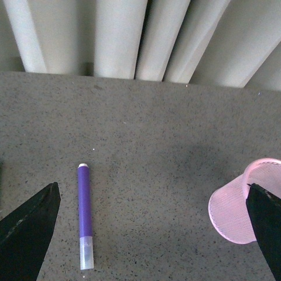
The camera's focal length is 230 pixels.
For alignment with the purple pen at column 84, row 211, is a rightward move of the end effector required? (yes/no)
no
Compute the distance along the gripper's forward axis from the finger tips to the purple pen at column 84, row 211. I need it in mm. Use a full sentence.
Looking down the gripper's axis, the fingertips are behind the purple pen at column 84, row 211 by 135 millimeters.
